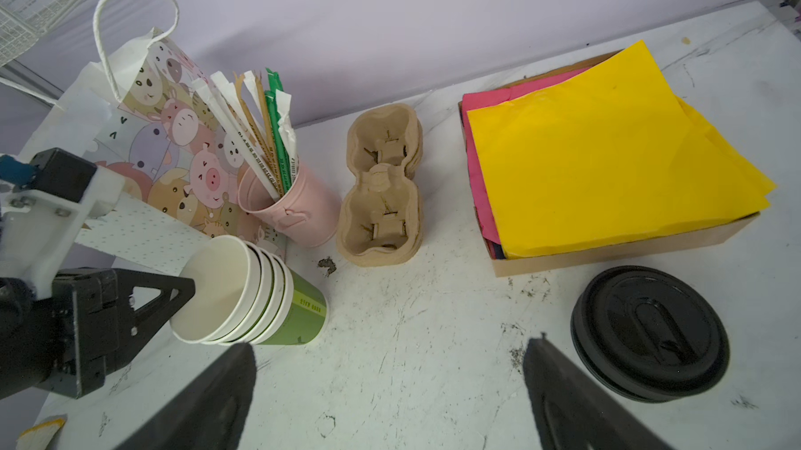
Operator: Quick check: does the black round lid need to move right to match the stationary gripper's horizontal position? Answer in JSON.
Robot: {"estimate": false}
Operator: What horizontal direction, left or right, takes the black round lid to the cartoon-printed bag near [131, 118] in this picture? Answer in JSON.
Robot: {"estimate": "left"}
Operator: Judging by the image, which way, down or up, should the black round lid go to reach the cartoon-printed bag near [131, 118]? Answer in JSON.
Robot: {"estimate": "up"}
